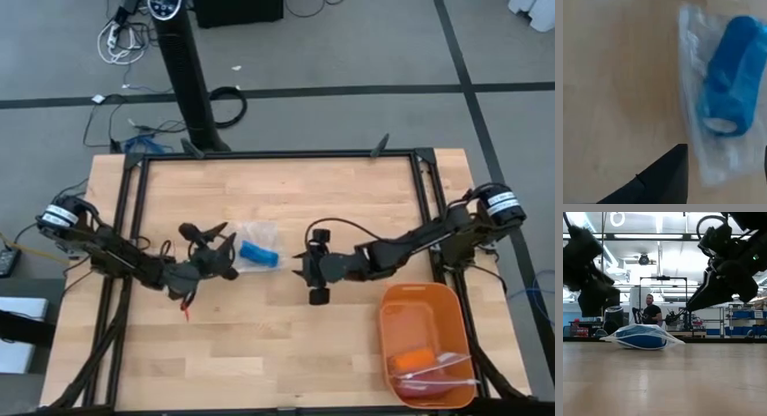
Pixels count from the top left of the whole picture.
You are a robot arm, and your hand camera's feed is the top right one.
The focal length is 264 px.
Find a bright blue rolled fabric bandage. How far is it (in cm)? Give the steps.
Location: (734, 76)
Opposite edges: (707, 69), (760, 83)
Apparent size = sqrt((760 - 707)^2 + (83 - 69)^2) = 55 px
Physical size: about 4.1 cm
Depth = focal length * physical size / apparent size = 264 * 4.1 / 55 = 19.7 cm
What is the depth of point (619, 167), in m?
0.170
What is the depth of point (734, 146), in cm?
20.7
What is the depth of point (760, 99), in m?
0.242
